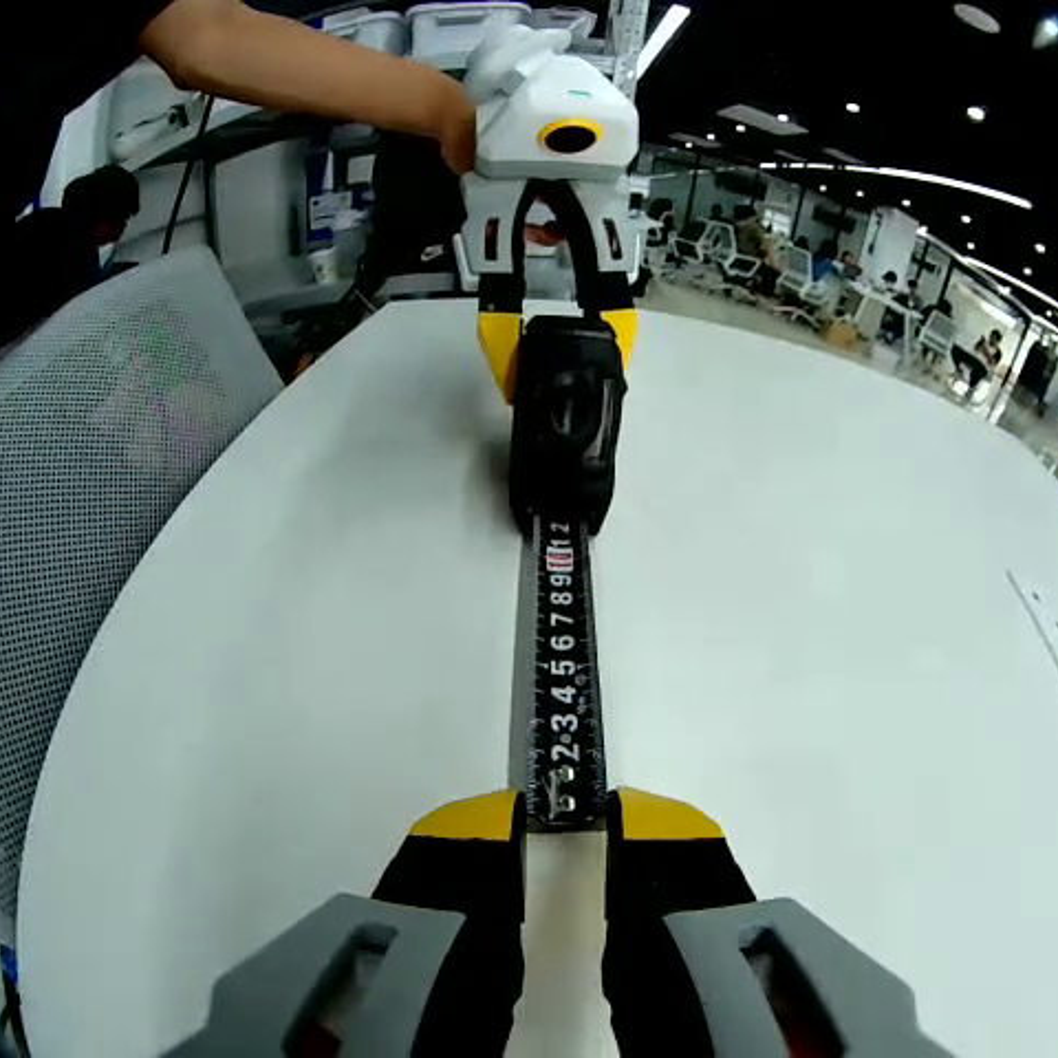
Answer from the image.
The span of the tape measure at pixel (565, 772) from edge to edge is 0.021 metres.
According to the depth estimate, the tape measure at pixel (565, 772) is 0.124 metres from the camera.
